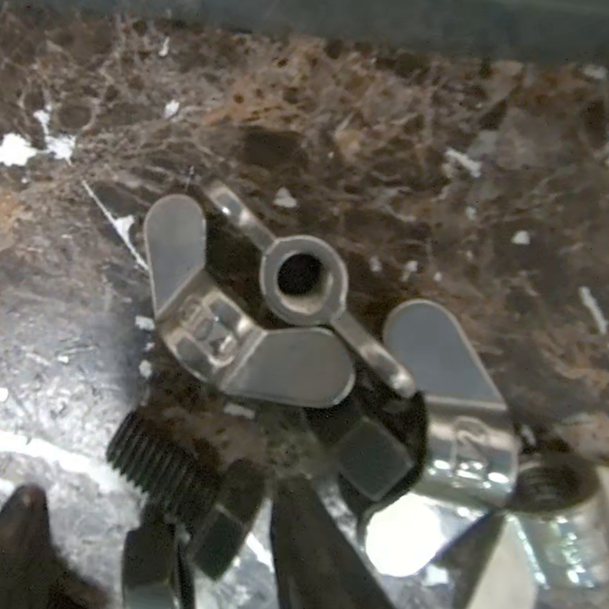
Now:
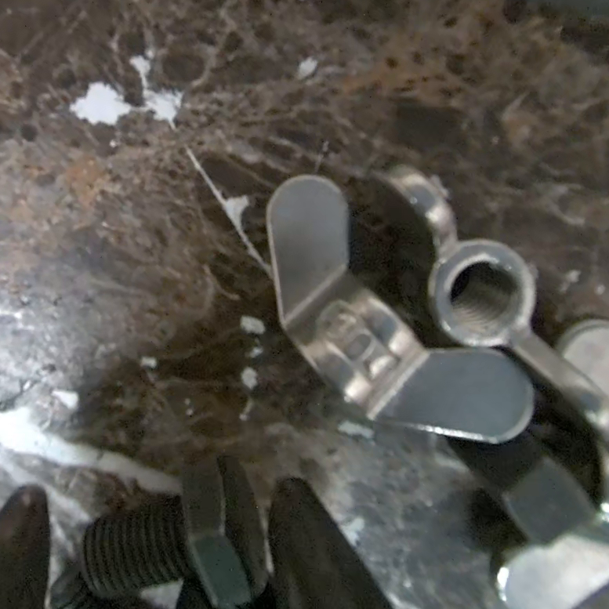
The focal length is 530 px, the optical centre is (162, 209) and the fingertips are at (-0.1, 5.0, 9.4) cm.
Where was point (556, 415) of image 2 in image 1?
[380, 382]
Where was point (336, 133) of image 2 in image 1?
[199, 159]
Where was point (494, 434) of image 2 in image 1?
[326, 400]
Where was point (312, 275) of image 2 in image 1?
[177, 276]
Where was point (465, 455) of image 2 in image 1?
[313, 424]
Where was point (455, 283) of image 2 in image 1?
[282, 274]
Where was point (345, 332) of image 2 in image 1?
[193, 319]
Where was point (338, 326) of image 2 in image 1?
[190, 314]
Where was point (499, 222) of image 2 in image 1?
[342, 223]
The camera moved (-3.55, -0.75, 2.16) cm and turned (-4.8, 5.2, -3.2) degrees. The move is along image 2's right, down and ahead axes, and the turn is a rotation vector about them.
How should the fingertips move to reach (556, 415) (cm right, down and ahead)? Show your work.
Same point in image 1: (380, 382)
Lens distortion: small
Corrected for the turn = (380, 382) rotated by (4.8, -5.2, 3.2) degrees = (313, 339)
Disparity in x = 313 - 556 = -243 px
Pixels from centre = 313 - 162 = 151 px
Depth = (focal length * move right - pixels from centre * move ahead) / disparity = (530 * (-3.55) - 151 * 2.16) / (-243) = (-1881.5 - 326.16) / (-243) = -2207.66 / (-243) = 9.1 cm
Right of the camera: about 6.8 cm
Down from the camera: about 3.3 cm
Offset = (right, down, depth) - fingertips = (6.8, 3.3, 9.1) - (-0.1, 5.0, 9.4) = (6.9, -1.7, -0.3) cm
If I closed now, would that point be between the fingertips? no
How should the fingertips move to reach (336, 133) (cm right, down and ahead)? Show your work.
Same point in image 1: (199, 159)
Lens distortion: small
Corrected for the turn = (199, 159) rotated by (4.8, -5.2, 3.2) degrees = (155, 115)
Disparity in x = 155 - 336 = -181 px
Pixels from centre = 155 - 162 = -7 px
Depth = (focal length * move right - pixels from centre * move ahead) / disparity = (530 * (-3.55) - (-7) * 2.16) / (-181) = (-1881.5 - (-15.12)) / (-181) = -1866.38 / (-181) = 10.3 cm
Right of the camera = (x - centre x) * depth / focal length = (336 - 162) * 10.3 / 530 = 3.4 cm
Down from the camera = (y - centre y) * depth / focal length = (133 - 209) * 10.3 / 530 = -1.5 cm
Offset = (right, down, depth) - fingertips = (3.4, -1.5, 10.3) - (-0.1, 5.0, 9.4) = (3.5, -6.5, 0.9) cm
If I closed now, would that point be between the fingertips? no
